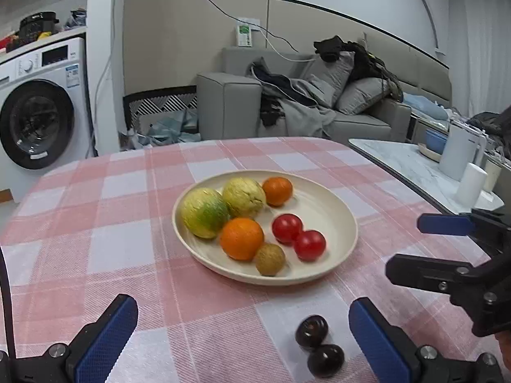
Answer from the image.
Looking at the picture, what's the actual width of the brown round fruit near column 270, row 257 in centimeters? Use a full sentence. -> The brown round fruit near column 270, row 257 measures 2.7 cm across.
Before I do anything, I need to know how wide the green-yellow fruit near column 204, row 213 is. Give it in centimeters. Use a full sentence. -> The real width of the green-yellow fruit near column 204, row 213 is roughly 4.3 cm.
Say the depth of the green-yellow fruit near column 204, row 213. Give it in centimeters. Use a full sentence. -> The green-yellow fruit near column 204, row 213 sits 23.6 cm from the camera.
